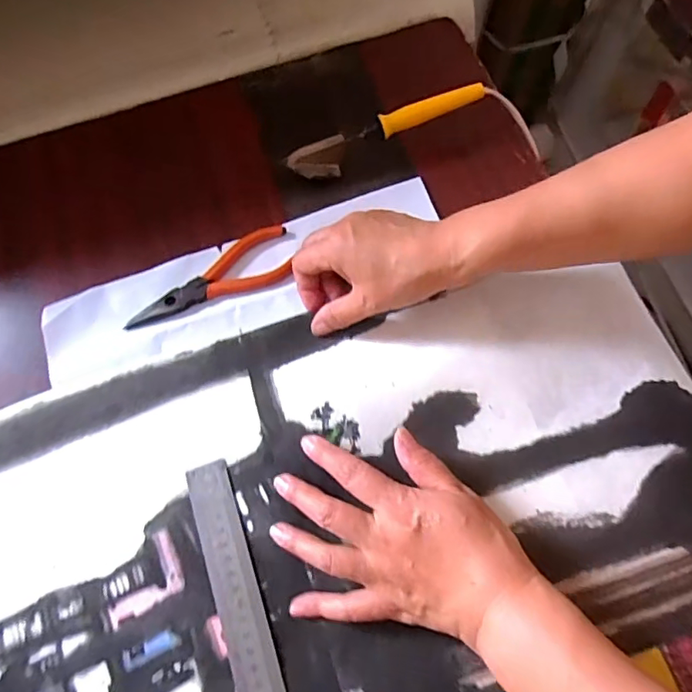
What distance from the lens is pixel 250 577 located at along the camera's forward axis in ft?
1.193

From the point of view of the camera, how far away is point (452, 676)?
0.338 meters

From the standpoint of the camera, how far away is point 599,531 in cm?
36.5

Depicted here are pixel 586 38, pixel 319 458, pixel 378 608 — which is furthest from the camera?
pixel 586 38

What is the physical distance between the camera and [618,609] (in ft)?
1.144

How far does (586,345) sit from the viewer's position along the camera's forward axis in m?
0.409

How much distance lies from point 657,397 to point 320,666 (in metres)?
0.308

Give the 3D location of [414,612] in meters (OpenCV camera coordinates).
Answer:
(0.042, 0.162, 0.321)

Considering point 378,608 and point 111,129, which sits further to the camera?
point 111,129

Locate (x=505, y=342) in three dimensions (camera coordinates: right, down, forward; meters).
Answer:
(0.126, -0.003, 0.419)

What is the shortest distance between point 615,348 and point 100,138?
1.715 ft

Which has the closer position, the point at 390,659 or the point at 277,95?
the point at 390,659

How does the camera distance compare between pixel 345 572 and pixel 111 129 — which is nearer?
pixel 345 572

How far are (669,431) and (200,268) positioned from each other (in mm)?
389

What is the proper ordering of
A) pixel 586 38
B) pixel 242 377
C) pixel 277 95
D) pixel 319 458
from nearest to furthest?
1. pixel 319 458
2. pixel 242 377
3. pixel 277 95
4. pixel 586 38

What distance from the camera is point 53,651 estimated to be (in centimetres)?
35.3

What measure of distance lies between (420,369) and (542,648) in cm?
19.4

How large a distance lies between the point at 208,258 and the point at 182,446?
0.164m

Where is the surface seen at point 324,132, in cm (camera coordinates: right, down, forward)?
(-2.3, -22.0, 54.4)

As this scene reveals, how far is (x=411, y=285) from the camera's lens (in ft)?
1.218

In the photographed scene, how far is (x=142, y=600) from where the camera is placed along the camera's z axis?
36.3 centimetres

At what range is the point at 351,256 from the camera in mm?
377

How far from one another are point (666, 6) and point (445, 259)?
0.855 metres
